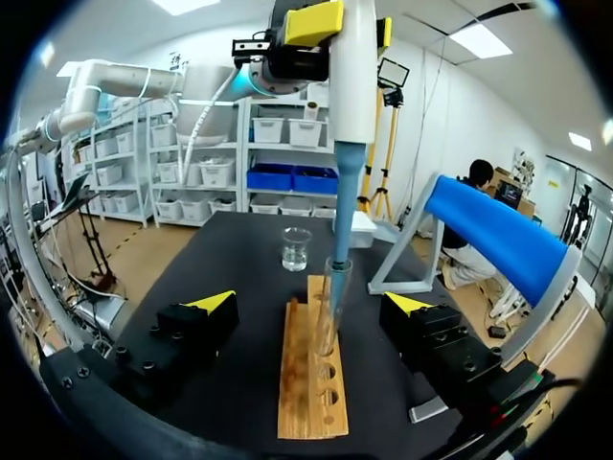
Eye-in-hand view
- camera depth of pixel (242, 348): 0.259 m
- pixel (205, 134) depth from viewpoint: 0.270 m
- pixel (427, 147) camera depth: 2.193 m
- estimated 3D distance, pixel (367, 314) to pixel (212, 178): 1.796 m
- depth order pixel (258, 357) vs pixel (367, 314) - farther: Pixel (367, 314)
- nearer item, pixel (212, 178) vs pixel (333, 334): Pixel (333, 334)
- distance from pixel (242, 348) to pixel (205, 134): 0.342 m
